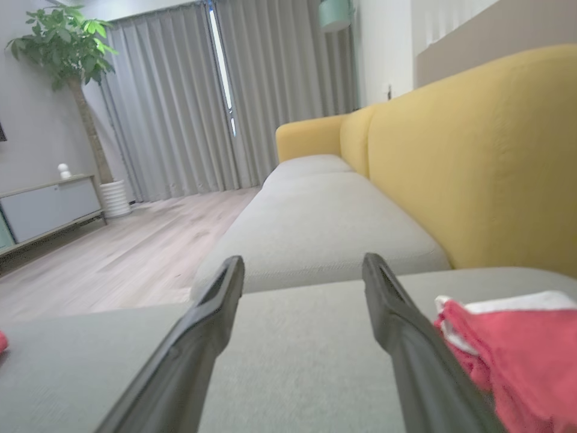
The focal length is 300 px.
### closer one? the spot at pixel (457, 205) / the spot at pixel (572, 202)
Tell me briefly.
Closer: the spot at pixel (572, 202)

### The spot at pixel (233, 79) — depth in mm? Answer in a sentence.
It's about 3470 millimeters away.

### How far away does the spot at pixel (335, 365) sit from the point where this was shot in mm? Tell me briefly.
Roughly 268 millimeters from the viewpoint.

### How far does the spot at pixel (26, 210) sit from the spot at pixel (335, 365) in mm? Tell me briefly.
~2598 millimeters

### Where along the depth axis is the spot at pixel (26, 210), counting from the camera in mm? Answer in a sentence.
Its depth is about 2075 millimeters.

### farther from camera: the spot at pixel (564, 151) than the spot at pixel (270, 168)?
No

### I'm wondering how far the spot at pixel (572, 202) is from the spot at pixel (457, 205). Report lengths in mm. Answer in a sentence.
I get 178 millimeters.

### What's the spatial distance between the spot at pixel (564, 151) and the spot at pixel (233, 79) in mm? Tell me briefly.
Just about 3502 millimeters.

